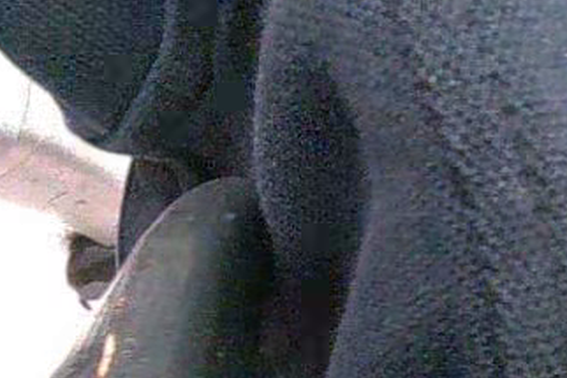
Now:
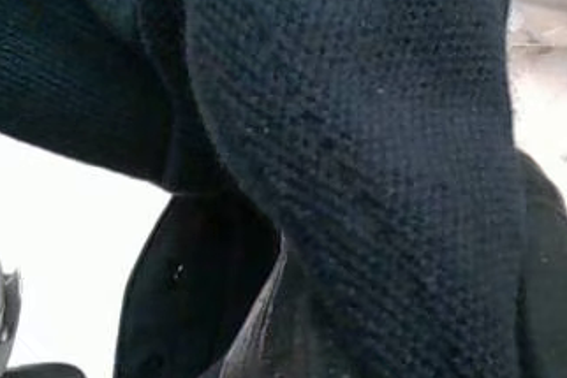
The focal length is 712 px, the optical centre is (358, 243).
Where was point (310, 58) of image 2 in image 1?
moved
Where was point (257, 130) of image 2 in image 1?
on the gripper
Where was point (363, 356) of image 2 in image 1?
on the gripper
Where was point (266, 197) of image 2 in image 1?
on the gripper
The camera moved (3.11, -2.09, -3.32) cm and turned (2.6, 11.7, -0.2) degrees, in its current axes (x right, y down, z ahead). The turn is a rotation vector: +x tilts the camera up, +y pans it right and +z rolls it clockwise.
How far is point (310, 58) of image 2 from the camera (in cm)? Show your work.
Same point in image 1: it moved, so can't triangulate
Estimated depth ≈ 5.6 cm
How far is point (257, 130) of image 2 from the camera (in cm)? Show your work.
Same point in image 1: it moves with the camera, so can't triangulate
Estimated depth ≈ 5.7 cm
